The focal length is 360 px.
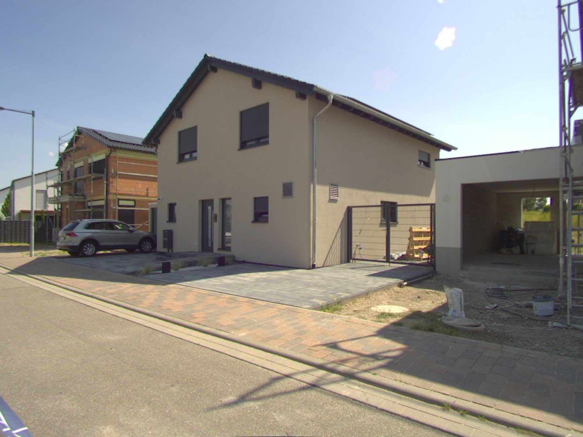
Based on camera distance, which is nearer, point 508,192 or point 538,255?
point 538,255

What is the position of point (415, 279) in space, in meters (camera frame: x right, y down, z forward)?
(3.01, 1.43, 8.92)

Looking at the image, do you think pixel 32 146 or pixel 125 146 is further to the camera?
pixel 125 146

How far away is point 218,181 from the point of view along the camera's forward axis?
14006mm

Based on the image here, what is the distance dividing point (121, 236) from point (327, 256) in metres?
10.4

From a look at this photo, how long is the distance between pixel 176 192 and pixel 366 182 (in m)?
8.34

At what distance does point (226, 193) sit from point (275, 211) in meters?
2.67

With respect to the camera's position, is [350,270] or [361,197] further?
[361,197]

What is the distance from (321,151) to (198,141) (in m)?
6.00

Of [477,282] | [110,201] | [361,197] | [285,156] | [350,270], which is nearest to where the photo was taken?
[477,282]

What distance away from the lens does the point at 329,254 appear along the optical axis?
1170 cm

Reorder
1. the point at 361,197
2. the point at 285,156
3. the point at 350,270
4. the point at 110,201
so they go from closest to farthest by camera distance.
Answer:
the point at 350,270, the point at 285,156, the point at 361,197, the point at 110,201

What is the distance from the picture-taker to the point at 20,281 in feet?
31.2

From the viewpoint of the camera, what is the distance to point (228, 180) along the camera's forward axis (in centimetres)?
1356

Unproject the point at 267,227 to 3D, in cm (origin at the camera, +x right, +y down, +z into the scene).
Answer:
(-80, 28, 1215)

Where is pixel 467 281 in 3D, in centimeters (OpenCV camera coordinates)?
(448, 155, 942)

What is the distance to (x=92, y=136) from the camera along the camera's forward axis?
2265 centimetres

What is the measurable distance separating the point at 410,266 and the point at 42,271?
36.9 feet

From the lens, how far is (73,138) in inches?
887

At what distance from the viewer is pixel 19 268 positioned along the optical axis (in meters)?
12.1

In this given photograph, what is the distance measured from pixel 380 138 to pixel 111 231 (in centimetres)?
1244

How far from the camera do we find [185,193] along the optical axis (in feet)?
51.2

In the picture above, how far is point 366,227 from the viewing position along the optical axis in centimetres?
1340
